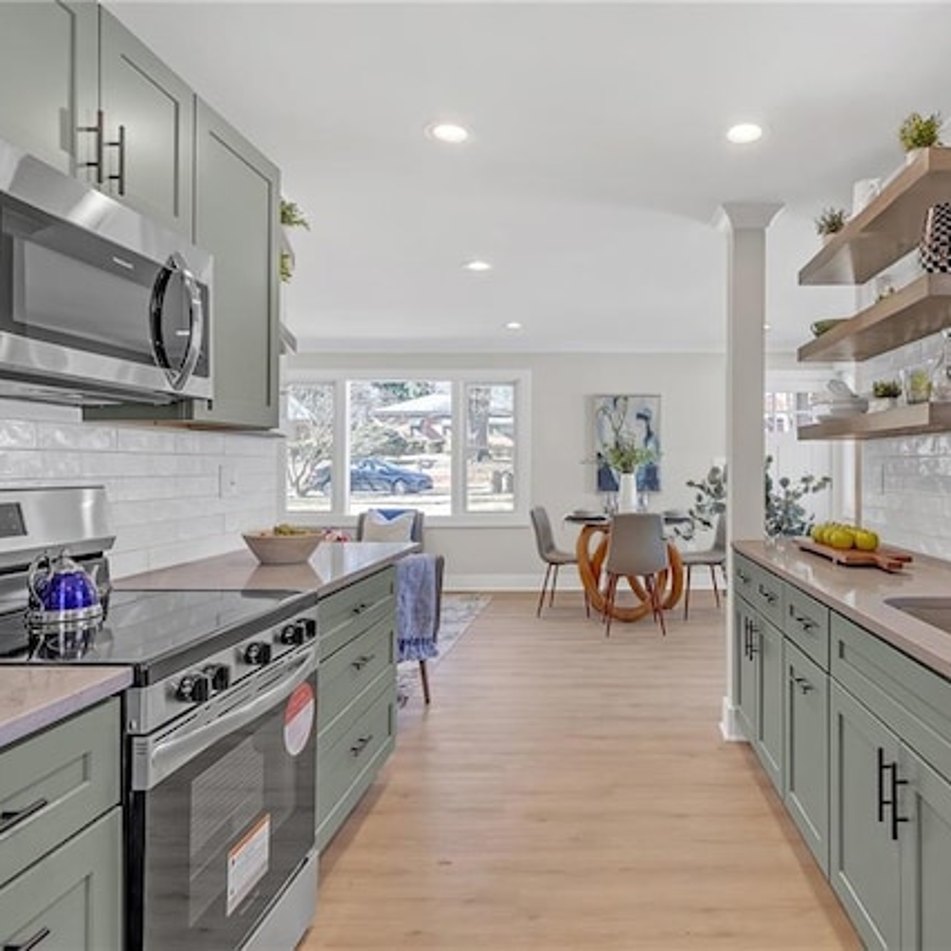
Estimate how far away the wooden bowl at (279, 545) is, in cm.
250.8
